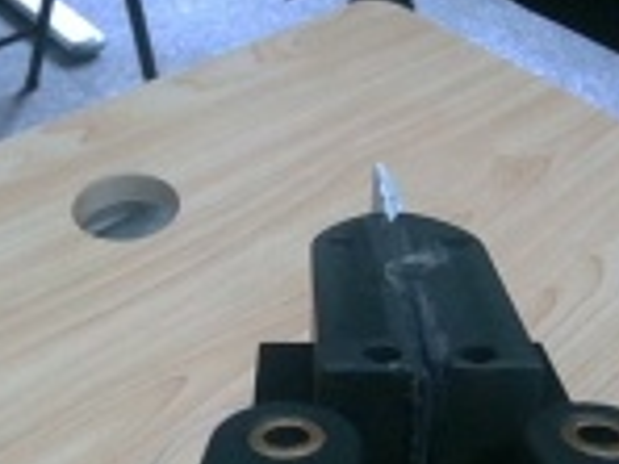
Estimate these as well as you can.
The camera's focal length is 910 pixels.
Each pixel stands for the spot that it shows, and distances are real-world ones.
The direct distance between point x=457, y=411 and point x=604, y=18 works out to 145.0 centimeters.
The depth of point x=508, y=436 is 8.0 centimeters.
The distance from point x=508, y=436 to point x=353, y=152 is 39.2 centimeters.
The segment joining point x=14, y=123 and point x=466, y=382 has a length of 147.3 centimeters.
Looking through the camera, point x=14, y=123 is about 145.6 centimeters away.
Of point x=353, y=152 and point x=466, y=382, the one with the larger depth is point x=353, y=152.
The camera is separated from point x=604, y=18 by 141.6 centimeters.
